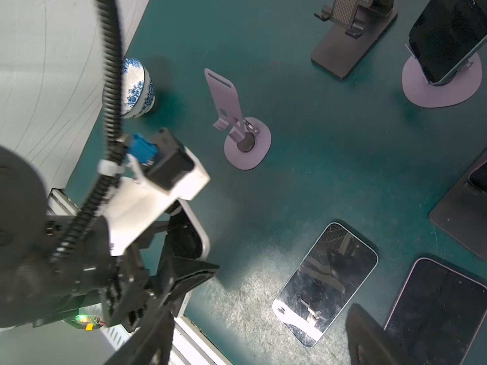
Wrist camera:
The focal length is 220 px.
Question: Suppose someone mistakenly exchanged the positions of the silver flat-edged smartphone near [338, 264] and the purple-edged phone near [443, 302]. Would the purple-edged phone near [443, 302] end up on the left or right of the silver flat-edged smartphone near [338, 264] from this camera's view?
Answer: Left.

Question: With image x growing to the right, if the target is the purple-edged phone near [443, 302] and the gripper is at the silver flat-edged smartphone near [338, 264], is the error (target x minus gripper x) positive or negative?
Answer: Positive.

